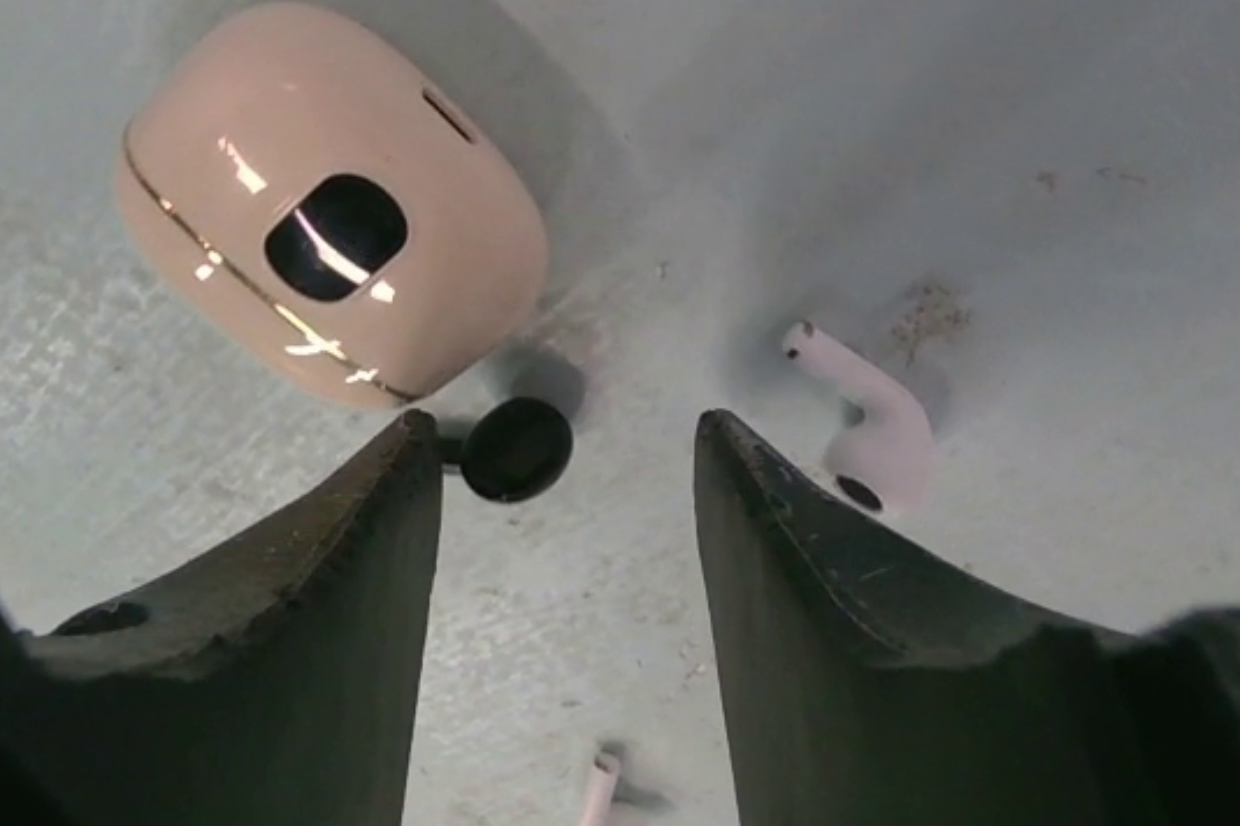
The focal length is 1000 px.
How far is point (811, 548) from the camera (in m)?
0.090
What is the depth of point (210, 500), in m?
0.184
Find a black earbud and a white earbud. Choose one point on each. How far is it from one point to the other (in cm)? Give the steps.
Black earbud: at (507, 455), depth ≈ 15.4 cm
White earbud: at (883, 451), depth ≈ 14.2 cm
Gap across the image ≈ 5.4 cm
Depth gap = 15.4 - 14.2 = 1.2 cm
Straight-line distance = √(gap across the image² + depth gap²) = √(5.4² + 1.2²) = 5.5 cm
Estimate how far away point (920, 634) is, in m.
0.068
